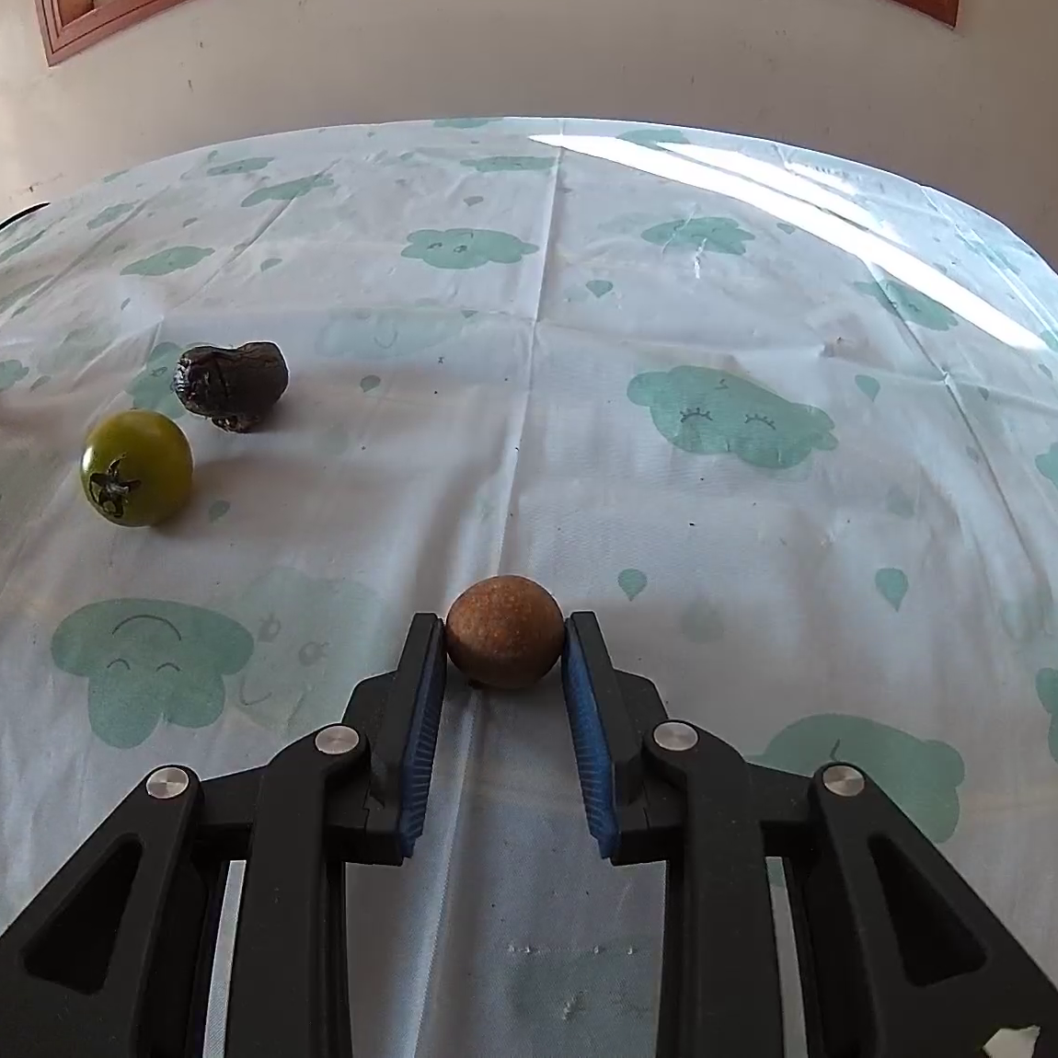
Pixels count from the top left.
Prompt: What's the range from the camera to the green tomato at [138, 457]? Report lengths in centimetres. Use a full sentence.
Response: The green tomato at [138, 457] has a depth from the camera of 13.6 cm.

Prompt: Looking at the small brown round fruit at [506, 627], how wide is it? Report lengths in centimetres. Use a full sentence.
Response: The width of the small brown round fruit at [506, 627] is 2.3 cm.

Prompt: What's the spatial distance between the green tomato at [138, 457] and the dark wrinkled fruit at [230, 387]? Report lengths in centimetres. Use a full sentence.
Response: The distance of the green tomato at [138, 457] from the dark wrinkled fruit at [230, 387] is about 3.7 cm.

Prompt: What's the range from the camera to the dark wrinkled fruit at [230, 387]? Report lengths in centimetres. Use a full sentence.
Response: The estimated depth of the dark wrinkled fruit at [230, 387] from the camera is 15.8 cm.

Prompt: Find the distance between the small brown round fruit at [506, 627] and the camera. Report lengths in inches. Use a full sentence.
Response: From the viewpoint of this photo, the small brown round fruit at [506, 627] is 4.2 in away.

